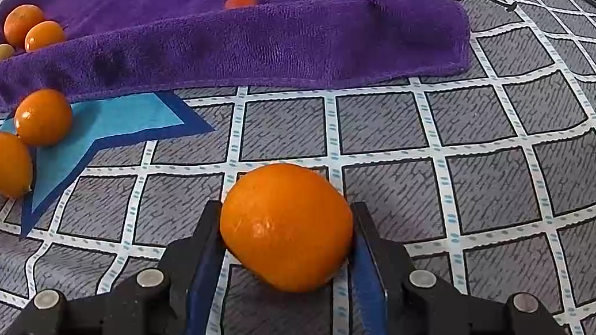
(1) Judging by the image, how wide do you think the tangerine @ (286, 224) is? Roughly is fine.
Solution: 4 cm
(2) The purple cloth — depth? Roughly is fine.
Solution: 25 cm
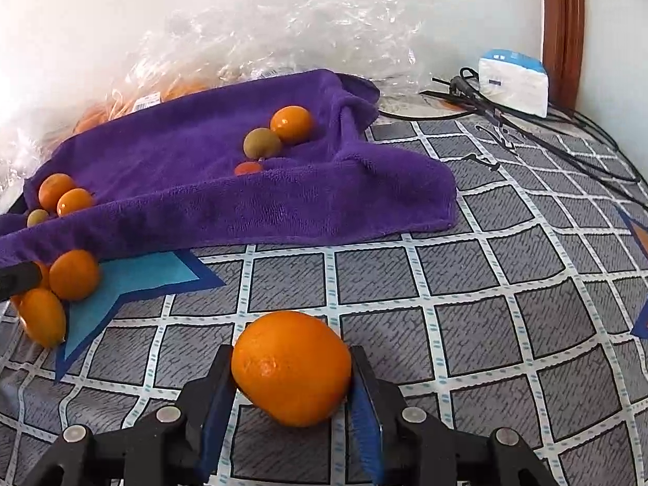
(3) Judging by the image, how wide do you think the orange @ (291, 363) is? Roughly is fine.
Solution: 4 cm
(4) The orange @ (291, 363) — depth? Roughly is fine.
Solution: 9 cm
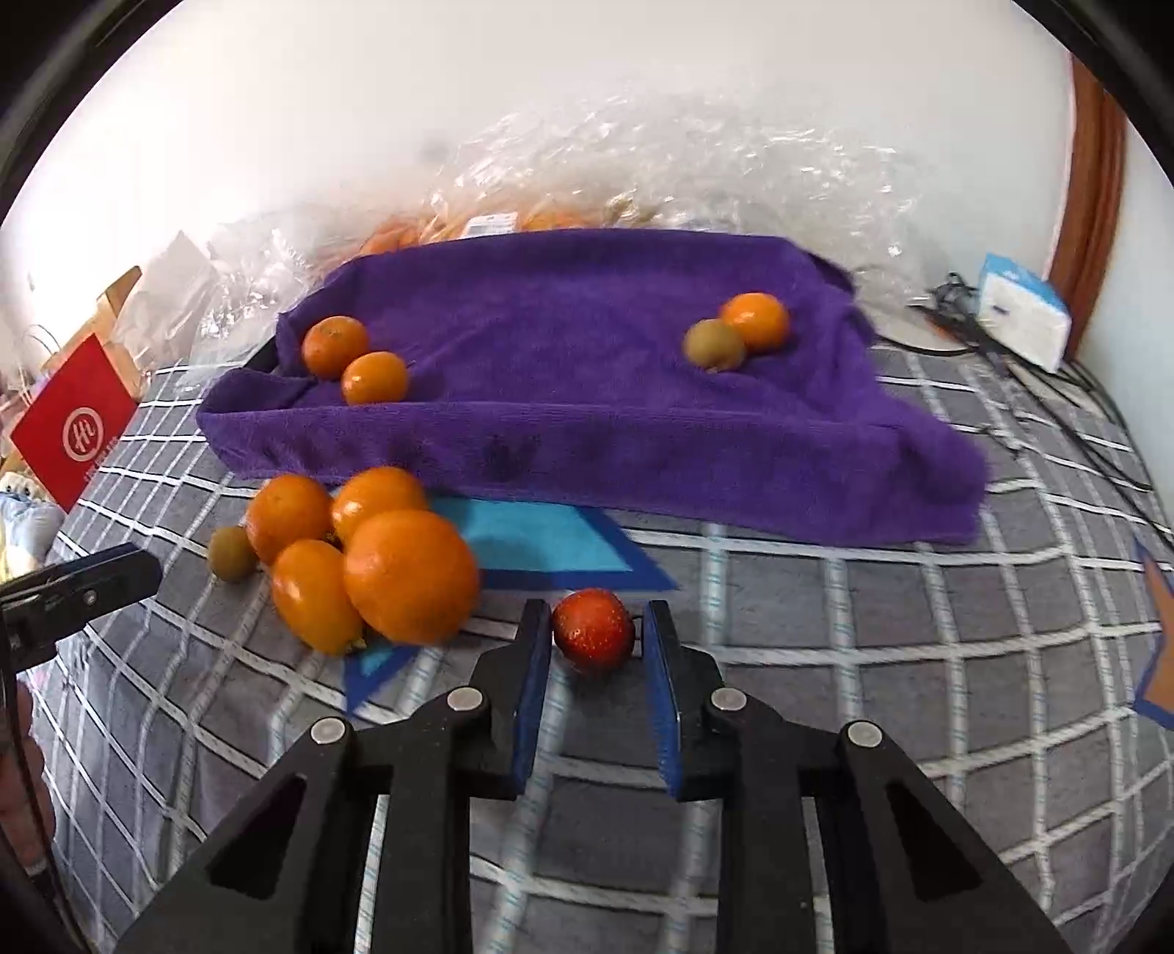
(5) Judging by the image, how wide do you think the red fruit is? Roughly is fine.
Solution: 2 cm
(6) The orange @ (409, 571) — depth? Roughly is fine.
Solution: 11 cm
